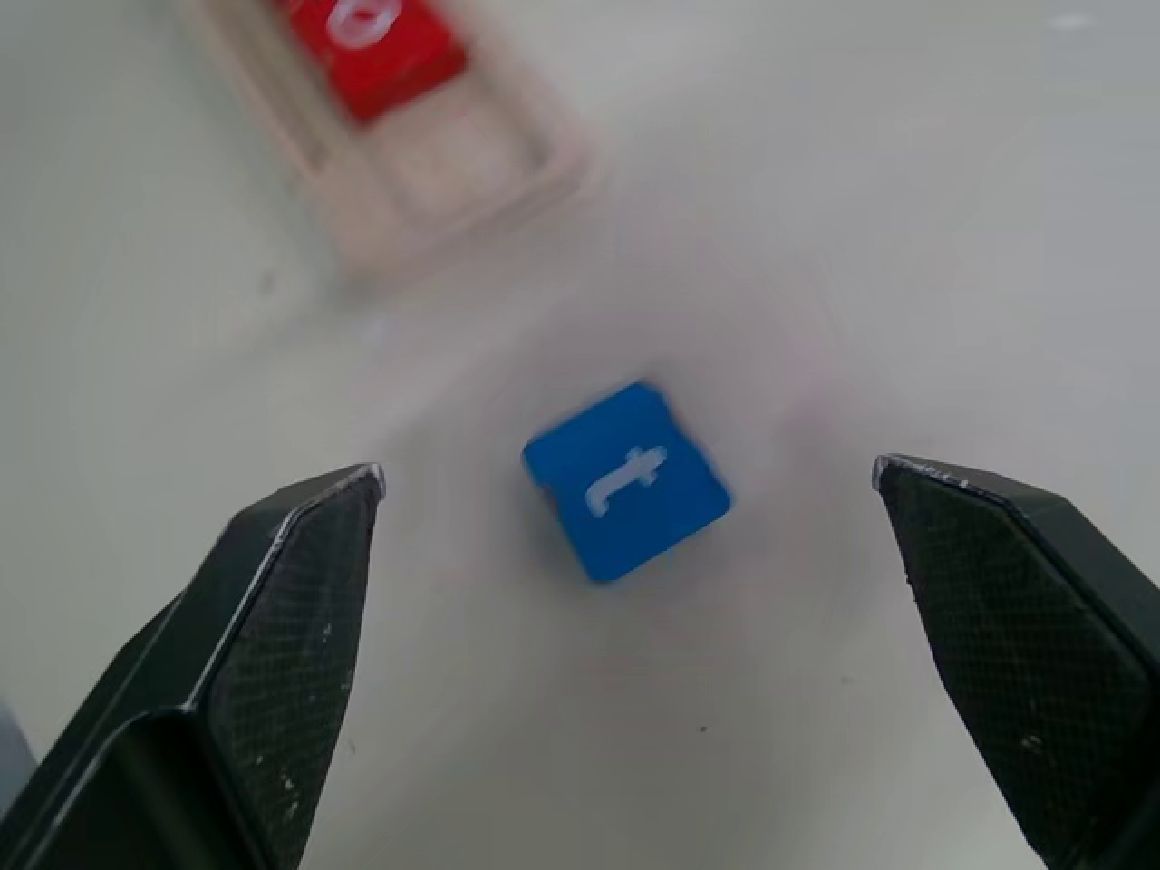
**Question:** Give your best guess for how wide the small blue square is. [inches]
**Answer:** 1.1 in

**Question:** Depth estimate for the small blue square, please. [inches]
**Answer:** 5.1 in

